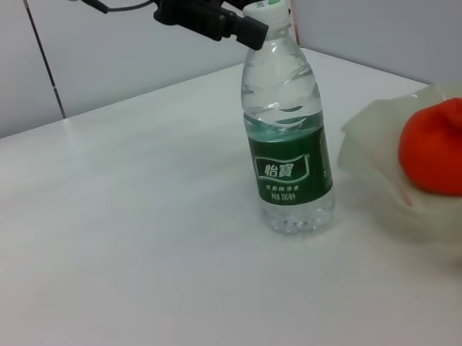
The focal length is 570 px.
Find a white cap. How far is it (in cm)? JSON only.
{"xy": [271, 12], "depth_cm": 39.2}
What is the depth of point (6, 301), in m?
0.454
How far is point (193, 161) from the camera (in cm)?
63.0
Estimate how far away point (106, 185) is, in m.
0.615
